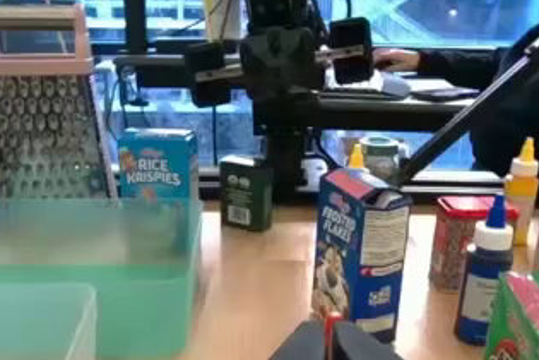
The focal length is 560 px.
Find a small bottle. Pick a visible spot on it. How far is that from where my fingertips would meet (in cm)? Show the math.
Where the fingertips would meet: pixel (323, 346), depth ~ 11.0 cm
Small bottle: pixel (490, 259), depth ~ 41.3 cm
Ahead = object depth - fingertip depth = 41.3 - 11.0 = 30.3 cm
Right of the fingertips ~ 15.3 cm
Down from the fingertips ~ -1.1 cm
Total distance = sqrt(ahead**2 + right**2 + down**2) = sqrt(30.3**2 + 15.3**2 + (-1.1)**2) = 34.0 cm
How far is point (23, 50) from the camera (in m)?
0.577
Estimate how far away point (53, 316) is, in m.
0.379
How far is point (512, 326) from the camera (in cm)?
26.3
